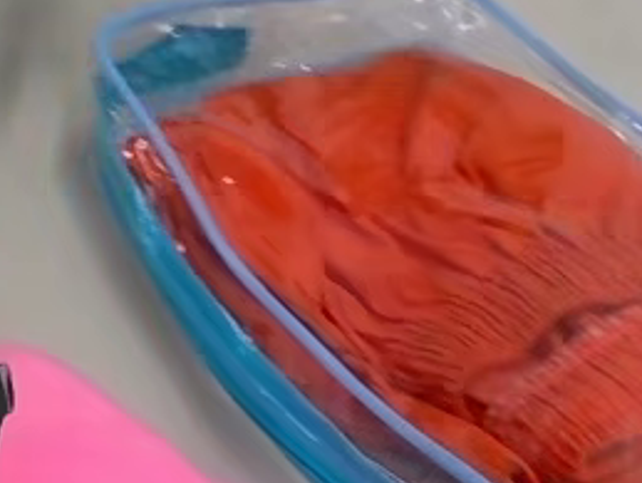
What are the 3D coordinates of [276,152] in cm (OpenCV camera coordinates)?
(-1.4, -2.7, 30.5)

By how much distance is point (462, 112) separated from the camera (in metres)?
0.34

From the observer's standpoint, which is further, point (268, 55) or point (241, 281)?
point (268, 55)

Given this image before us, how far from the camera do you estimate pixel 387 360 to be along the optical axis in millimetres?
249

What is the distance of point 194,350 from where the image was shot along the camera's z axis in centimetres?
27.5

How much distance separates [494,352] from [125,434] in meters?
0.10

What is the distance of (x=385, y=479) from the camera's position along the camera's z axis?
0.723 ft

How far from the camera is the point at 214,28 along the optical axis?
34.1 centimetres

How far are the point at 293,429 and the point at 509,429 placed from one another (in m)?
0.05

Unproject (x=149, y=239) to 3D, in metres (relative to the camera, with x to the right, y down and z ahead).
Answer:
(-0.047, 0.000, 0.270)

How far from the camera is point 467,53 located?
421 millimetres

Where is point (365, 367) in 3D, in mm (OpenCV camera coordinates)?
(11, 32, 243)

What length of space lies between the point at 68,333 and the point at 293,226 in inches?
2.74

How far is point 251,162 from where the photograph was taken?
29.5 centimetres

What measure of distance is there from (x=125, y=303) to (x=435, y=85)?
0.446 ft

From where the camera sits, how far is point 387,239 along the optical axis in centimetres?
28.4

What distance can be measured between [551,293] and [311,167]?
0.08 meters

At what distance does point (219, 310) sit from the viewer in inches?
9.70

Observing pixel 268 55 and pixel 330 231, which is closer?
pixel 330 231

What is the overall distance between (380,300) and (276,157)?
2.55 inches
